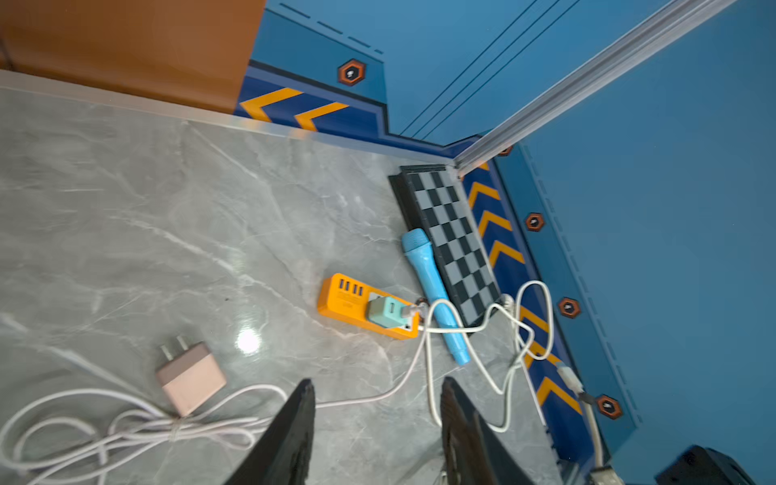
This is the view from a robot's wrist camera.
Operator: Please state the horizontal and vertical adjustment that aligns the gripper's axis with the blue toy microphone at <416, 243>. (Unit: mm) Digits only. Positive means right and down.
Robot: (63, 131)
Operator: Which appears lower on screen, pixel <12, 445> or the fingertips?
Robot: pixel <12, 445>
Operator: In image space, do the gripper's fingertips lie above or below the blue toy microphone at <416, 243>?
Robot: below
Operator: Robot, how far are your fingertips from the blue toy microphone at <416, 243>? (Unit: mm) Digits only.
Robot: 381
